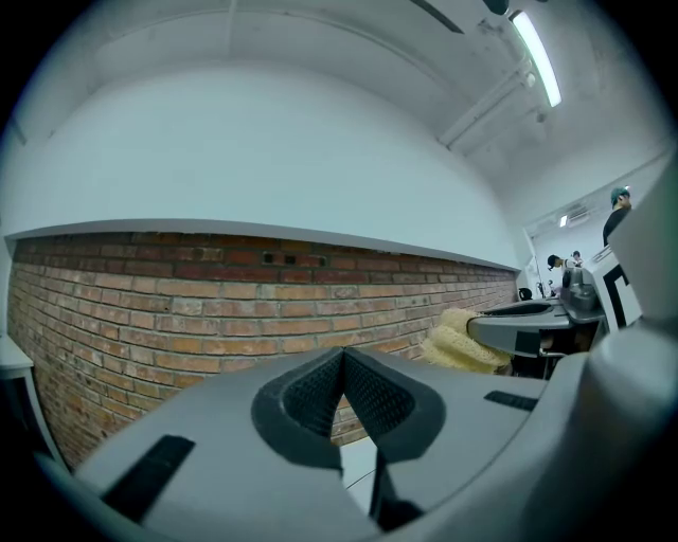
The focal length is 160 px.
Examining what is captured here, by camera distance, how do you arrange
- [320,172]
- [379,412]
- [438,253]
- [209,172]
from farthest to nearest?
[438,253], [320,172], [209,172], [379,412]

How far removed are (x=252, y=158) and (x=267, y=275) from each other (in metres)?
0.401

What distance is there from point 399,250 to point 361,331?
37.8cm

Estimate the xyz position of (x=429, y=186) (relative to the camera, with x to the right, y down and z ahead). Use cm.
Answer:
(53.5, -49.8, 83.3)

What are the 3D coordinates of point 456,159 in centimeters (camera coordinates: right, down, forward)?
(129.1, -123.5, 135.5)

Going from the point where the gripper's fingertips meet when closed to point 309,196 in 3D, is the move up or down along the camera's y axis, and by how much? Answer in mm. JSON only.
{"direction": "up", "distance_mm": 285}

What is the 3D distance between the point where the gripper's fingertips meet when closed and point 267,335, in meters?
0.447

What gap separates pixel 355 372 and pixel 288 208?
457 millimetres

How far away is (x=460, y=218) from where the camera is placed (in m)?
0.915

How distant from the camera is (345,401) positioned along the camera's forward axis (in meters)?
0.483

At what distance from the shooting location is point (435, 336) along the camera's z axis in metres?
0.156

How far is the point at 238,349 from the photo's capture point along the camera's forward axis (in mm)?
407

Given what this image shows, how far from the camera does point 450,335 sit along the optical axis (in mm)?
146

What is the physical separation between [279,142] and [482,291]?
1691 mm

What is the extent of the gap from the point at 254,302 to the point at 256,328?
3.28 inches

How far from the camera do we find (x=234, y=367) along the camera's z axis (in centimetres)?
38.6

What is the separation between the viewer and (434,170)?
37.58 inches

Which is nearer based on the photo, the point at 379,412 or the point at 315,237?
the point at 379,412

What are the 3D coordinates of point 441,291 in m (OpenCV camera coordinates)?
(0.579, 0.132, 0.833)

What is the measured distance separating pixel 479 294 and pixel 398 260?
3.036 feet

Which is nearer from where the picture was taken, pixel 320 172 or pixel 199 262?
pixel 199 262

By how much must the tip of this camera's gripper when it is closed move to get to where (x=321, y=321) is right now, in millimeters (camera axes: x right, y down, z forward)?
(-75, 128, 424)

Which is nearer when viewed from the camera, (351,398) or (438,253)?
(351,398)

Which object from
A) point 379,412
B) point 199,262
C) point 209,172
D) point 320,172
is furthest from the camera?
point 320,172

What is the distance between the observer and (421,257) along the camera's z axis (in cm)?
82.6

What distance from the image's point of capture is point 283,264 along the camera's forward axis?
53.2cm

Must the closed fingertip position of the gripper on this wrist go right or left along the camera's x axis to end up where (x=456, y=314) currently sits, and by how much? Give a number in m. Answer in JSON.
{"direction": "right", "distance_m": 0.120}
